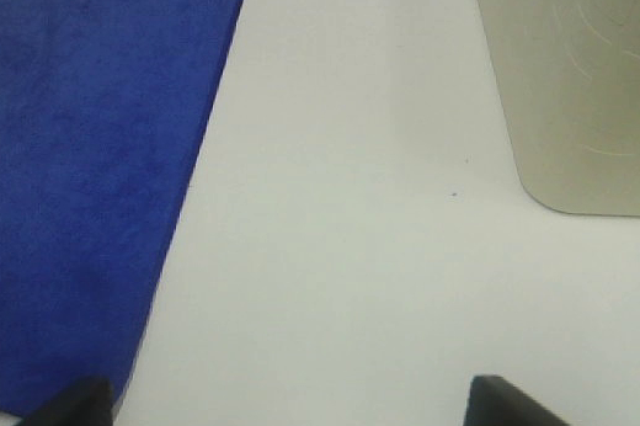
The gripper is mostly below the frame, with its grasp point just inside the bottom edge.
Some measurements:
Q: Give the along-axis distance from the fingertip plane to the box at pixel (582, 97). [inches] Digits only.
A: 9.6
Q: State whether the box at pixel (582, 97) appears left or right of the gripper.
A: right
